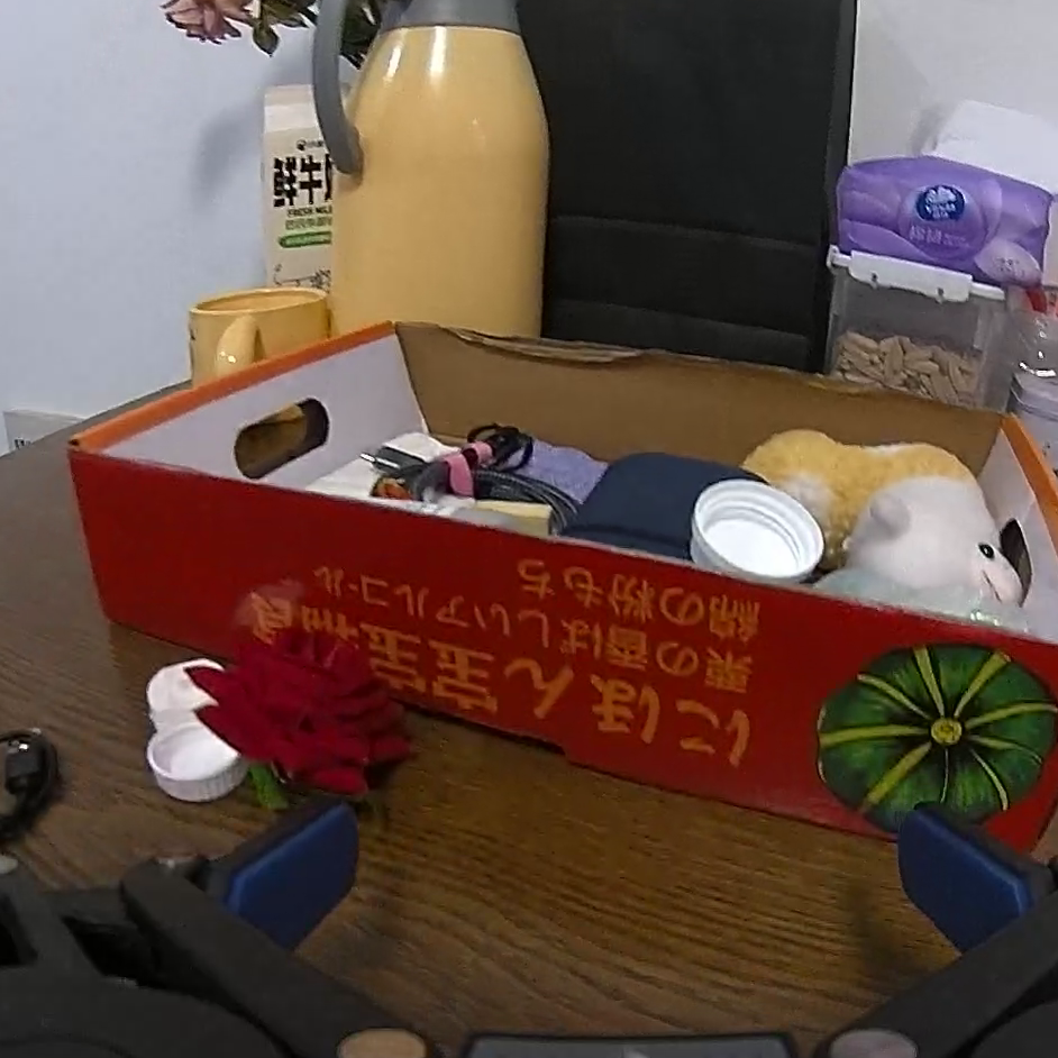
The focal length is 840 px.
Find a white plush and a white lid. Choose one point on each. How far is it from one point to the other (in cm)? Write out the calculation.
White plush: at (919, 531), depth ~ 25.7 cm
White lid: at (750, 531), depth ~ 25.3 cm
Difference across the image ~ 5.6 cm
Depth difference = 25.7 - 25.3 = 0.4 cm
Distance = sqrt(difference across the image**2 + depth difference**2) = sqrt(5.6**2 + 0.4**2) = 5.6 cm
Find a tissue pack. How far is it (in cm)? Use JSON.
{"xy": [975, 221], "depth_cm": 42.3}
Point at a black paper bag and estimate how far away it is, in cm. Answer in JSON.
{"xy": [694, 85], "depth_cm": 47.6}
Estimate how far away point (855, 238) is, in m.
0.474
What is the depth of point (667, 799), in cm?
22.2
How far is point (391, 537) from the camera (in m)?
0.207
